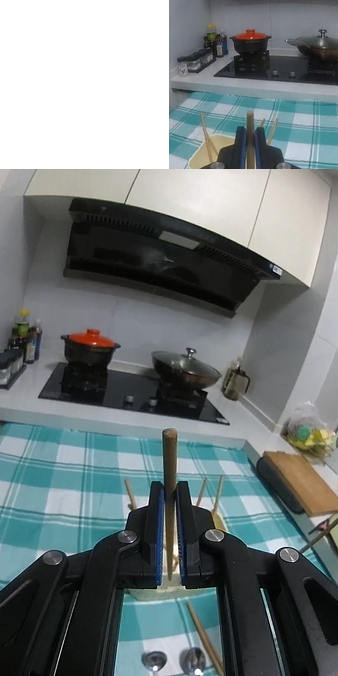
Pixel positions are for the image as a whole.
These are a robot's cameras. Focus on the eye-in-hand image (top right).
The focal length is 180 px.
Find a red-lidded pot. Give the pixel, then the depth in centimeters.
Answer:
[251,43], 98.9 centimeters

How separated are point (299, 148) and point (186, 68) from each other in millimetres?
762

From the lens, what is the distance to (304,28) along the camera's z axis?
1.181m

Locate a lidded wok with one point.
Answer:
(320, 48)

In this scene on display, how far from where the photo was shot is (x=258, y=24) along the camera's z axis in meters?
1.265

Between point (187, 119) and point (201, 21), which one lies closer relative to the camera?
point (187, 119)

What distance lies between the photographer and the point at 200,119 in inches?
27.34

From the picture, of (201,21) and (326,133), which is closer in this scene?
(326,133)

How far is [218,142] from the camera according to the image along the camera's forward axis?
1.391 ft

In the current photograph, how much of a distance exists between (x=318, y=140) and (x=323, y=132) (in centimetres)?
5.0

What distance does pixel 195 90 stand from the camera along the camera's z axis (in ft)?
3.016

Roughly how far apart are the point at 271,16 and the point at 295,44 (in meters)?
0.576

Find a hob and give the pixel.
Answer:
(284, 69)

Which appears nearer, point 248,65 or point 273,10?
point 248,65

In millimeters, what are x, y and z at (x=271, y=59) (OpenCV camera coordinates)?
(118, -163, 1166)

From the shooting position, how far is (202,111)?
2.451 ft

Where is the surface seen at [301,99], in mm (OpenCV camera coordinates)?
(210, 67, 765)

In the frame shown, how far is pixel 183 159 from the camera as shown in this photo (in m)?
0.496

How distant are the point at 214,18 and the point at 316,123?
1118 millimetres

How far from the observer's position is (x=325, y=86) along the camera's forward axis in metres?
0.790

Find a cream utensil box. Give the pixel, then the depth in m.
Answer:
(206, 153), 0.401 m
